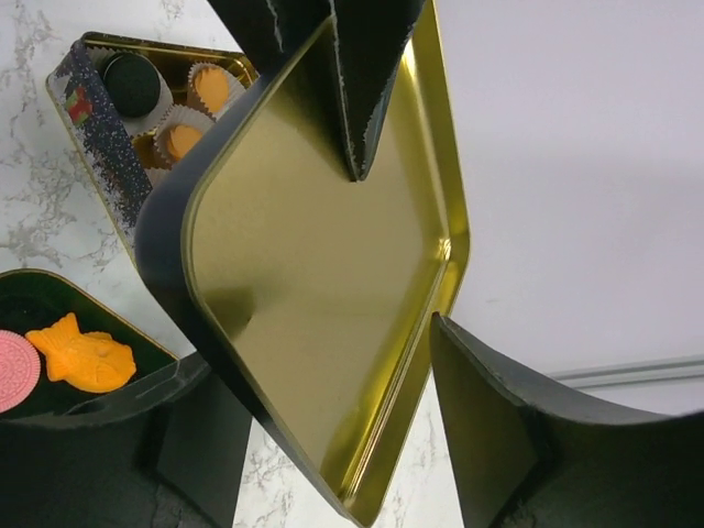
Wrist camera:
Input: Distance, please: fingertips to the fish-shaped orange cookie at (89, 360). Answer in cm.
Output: 19.3 centimeters
